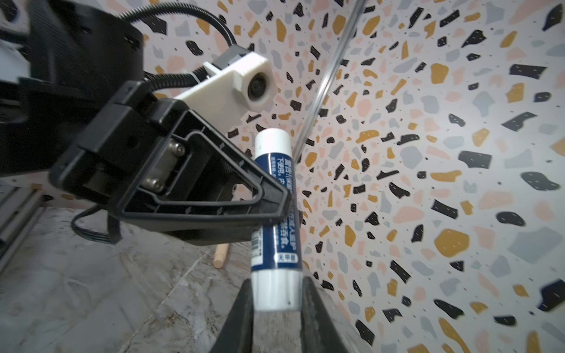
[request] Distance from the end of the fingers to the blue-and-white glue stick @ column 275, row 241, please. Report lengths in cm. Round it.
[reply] 2
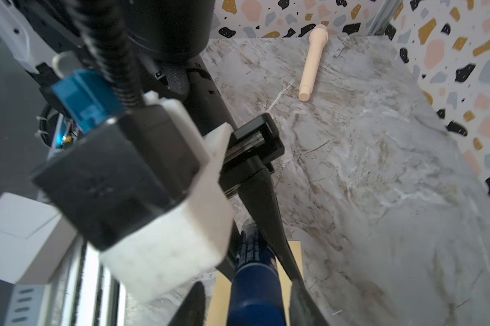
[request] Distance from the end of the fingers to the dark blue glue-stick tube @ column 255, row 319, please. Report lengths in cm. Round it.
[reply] 1
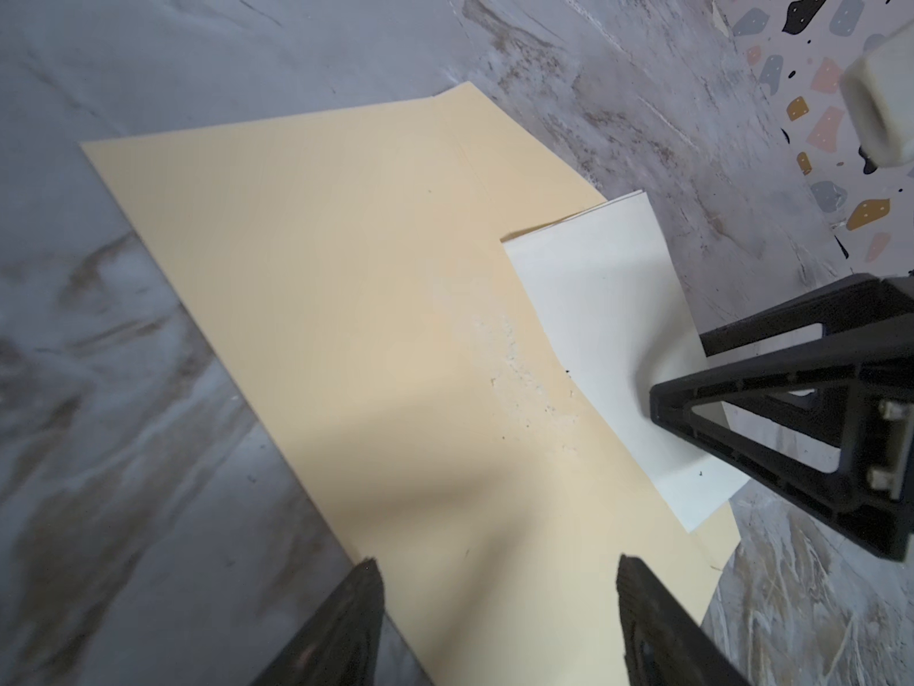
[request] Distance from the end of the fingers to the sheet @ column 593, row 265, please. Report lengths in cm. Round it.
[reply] 12
